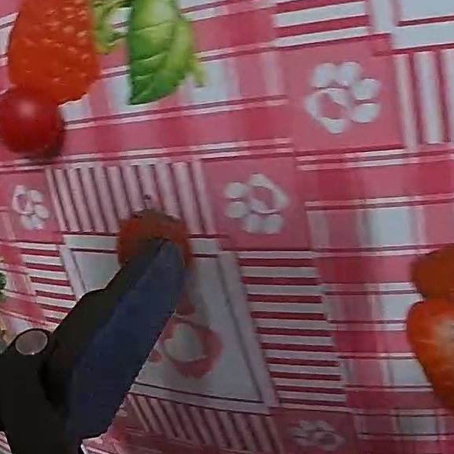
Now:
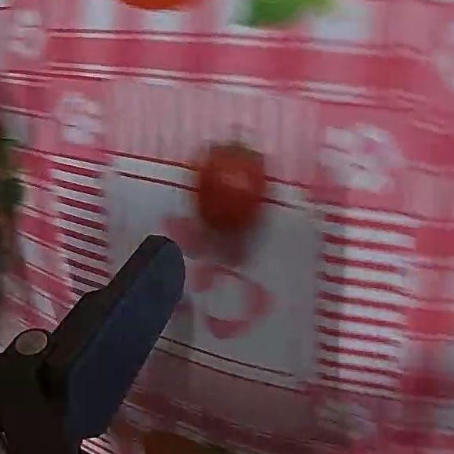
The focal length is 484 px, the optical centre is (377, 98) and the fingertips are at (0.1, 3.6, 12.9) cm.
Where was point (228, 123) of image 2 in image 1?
[141, 193]
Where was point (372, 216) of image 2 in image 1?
[282, 255]
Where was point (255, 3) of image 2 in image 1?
[136, 82]
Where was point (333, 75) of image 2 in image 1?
[216, 134]
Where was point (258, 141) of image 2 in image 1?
[169, 205]
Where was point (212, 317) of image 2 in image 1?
[179, 361]
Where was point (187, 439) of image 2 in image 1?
out of view
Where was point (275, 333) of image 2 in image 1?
[234, 368]
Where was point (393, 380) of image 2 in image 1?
[348, 397]
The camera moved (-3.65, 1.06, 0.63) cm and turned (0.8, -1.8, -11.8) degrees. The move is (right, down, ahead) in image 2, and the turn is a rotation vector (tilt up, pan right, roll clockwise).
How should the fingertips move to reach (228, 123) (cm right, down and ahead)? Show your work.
Match in image 1: (141, 193)
Lens distortion: too large to triangulate
Estimated depth ≈ 15.4 cm
Right of the camera ≈ -4.9 cm
Down from the camera ≈ 0.8 cm
Offset = (right, down, depth) - fingertips = (-4.9, 0.8, 15.4) - (0.1, 3.6, 12.9) = (-5.0, -2.8, 2.5) cm
Between the fingers? no
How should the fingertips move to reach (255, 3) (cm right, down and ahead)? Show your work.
Match in image 1: (136, 82)
Lens distortion: too large to triangulate
Estimated depth ≈ 14.9 cm
Right of the camera ≈ -3.9 cm
Down from the camera ≈ -3.0 cm
Offset = (right, down, depth) - fingertips = (-3.9, -3.0, 14.9) - (0.1, 3.6, 12.9) = (-4.0, -6.6, 2.0) cm
Between the fingers? no
